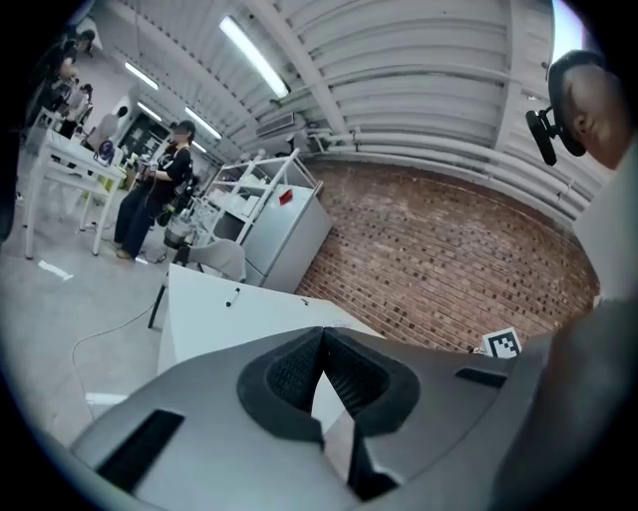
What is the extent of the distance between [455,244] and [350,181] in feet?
4.805

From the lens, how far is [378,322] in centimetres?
123.9

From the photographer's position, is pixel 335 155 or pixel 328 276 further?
pixel 335 155

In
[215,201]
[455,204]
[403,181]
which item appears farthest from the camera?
[215,201]

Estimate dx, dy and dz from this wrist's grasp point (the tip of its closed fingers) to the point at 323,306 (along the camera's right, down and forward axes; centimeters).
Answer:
(0.8, 34.3, 95.0)

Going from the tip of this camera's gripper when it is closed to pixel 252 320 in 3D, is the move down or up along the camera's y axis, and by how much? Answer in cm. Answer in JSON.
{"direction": "down", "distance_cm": 16.4}

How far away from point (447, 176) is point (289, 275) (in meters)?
2.100

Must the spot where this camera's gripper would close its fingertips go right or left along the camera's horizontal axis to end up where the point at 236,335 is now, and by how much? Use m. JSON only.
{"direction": "left", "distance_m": 0.222}

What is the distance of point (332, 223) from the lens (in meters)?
1.707

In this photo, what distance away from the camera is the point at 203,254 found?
103.5cm

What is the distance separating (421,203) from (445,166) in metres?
0.501

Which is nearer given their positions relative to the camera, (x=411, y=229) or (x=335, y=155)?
(x=411, y=229)

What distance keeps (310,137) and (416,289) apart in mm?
2459

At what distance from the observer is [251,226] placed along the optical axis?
152.2cm

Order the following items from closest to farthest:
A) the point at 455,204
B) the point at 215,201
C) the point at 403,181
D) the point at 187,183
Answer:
the point at 455,204, the point at 403,181, the point at 215,201, the point at 187,183

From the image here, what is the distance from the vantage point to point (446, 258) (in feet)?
3.715

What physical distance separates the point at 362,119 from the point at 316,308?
2359 mm

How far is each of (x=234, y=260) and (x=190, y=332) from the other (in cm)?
103.9

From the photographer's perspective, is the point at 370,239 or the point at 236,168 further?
the point at 236,168

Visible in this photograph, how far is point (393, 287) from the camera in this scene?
1.283m

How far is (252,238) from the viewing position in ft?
4.754

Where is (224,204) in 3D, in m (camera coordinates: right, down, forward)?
(-1.502, -0.757, 2.051)

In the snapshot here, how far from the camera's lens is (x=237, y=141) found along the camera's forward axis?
3389 mm

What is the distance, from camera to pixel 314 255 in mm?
1683

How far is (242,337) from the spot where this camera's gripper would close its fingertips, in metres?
0.347

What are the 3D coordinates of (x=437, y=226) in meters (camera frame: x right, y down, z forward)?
(1.130, -0.260, 1.249)

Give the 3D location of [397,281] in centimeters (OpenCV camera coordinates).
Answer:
(69.6, 26.9, 128.3)
